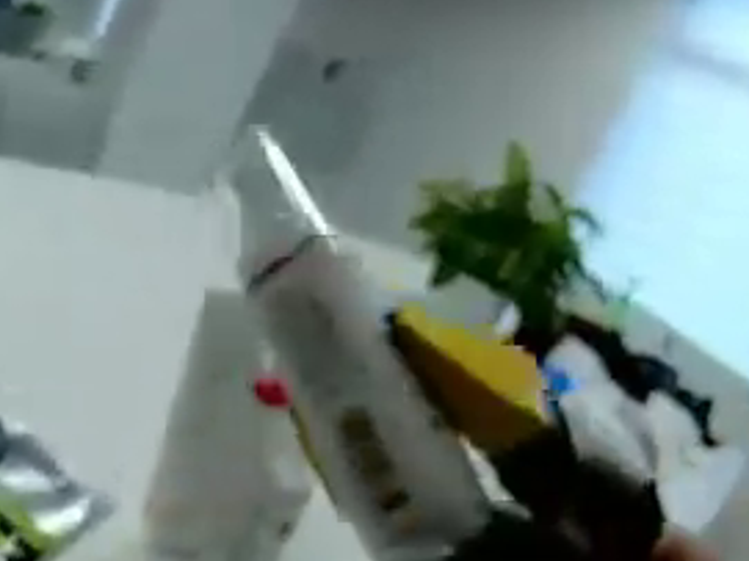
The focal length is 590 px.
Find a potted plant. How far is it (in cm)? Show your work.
Pixel: (509, 233)
Edges: (442, 183), (568, 303)
Apparent size = sqrt((568 - 442)**2 + (303 - 183)**2) = 174 px
True size ~ 33.5 cm
Depth = focal length * true size / apparent size = 590 * 33.5 / 174 = 113.6 cm
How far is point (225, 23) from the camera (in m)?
2.476
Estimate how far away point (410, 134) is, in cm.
285.9
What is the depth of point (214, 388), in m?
0.324
